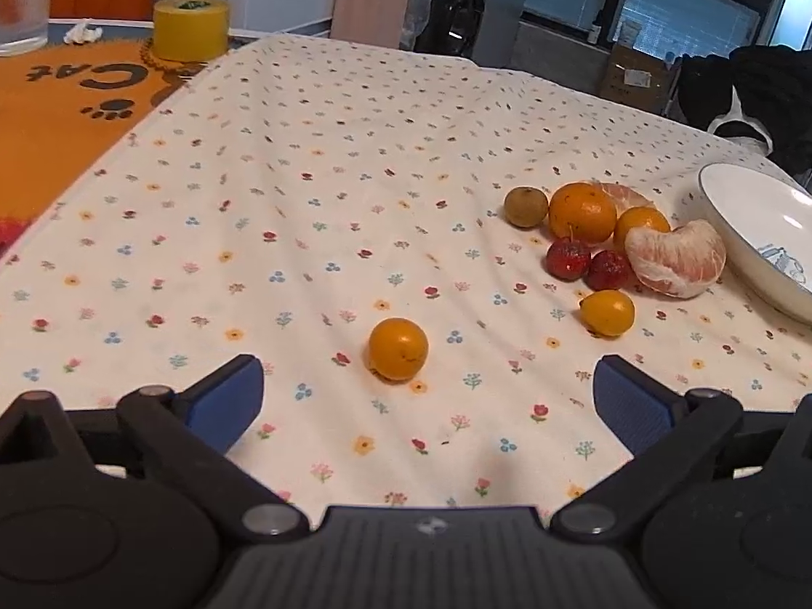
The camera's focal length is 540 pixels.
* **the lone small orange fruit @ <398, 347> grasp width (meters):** 0.026
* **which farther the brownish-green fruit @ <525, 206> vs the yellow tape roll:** yellow tape roll
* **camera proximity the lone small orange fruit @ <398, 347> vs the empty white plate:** lone small orange fruit
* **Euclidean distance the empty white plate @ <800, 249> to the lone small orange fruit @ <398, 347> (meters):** 0.389
